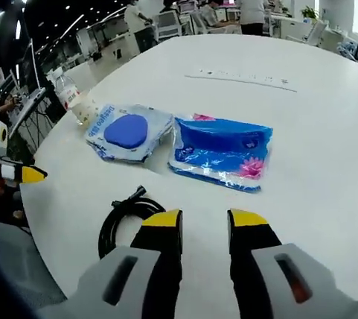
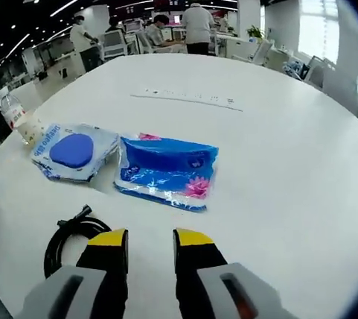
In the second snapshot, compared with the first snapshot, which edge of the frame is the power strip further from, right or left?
right

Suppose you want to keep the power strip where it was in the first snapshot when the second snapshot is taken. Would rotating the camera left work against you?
no

